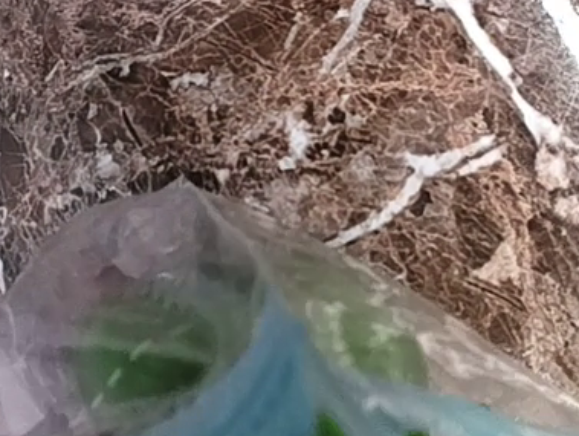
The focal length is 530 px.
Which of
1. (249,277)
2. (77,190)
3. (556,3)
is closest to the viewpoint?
(556,3)

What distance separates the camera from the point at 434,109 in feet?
0.53

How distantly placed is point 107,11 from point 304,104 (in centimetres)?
9.6

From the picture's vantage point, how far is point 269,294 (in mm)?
181

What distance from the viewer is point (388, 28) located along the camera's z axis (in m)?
0.16

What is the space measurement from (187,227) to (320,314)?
0.06 m

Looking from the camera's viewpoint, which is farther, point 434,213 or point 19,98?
point 19,98

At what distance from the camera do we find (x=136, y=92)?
0.19 m

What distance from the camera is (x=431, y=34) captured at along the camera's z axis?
0.524 ft

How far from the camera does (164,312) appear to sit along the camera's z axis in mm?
196

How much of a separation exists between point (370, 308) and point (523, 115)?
0.261 feet

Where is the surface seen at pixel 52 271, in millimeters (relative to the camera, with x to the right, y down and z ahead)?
(-103, 25, 214)

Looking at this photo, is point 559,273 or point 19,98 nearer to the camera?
point 559,273

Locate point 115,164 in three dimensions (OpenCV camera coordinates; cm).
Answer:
(-6.9, -2.1, 20.0)

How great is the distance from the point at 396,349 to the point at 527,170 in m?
0.07

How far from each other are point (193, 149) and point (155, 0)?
6.2 centimetres

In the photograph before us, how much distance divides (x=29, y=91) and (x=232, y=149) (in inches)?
4.20

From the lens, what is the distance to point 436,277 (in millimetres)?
166

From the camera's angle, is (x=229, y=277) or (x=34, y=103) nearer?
(x=229, y=277)

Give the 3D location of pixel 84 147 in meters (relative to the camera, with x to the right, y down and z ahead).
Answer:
(-0.085, -0.028, 0.204)

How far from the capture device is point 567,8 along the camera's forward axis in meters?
0.14

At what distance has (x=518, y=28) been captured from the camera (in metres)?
0.15

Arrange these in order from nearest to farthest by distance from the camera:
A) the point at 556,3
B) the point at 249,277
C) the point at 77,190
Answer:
the point at 556,3
the point at 249,277
the point at 77,190
